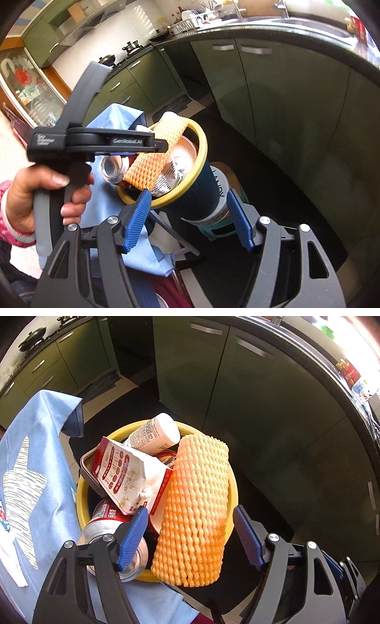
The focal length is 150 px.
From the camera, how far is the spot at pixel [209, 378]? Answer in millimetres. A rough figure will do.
About 487 millimeters from the camera.
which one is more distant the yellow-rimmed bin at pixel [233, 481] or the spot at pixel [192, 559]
Probably the yellow-rimmed bin at pixel [233, 481].
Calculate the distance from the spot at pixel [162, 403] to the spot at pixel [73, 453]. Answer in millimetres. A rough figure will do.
Roughly 779 millimeters.
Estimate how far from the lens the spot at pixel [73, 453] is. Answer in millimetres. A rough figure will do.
That's 848 millimeters.
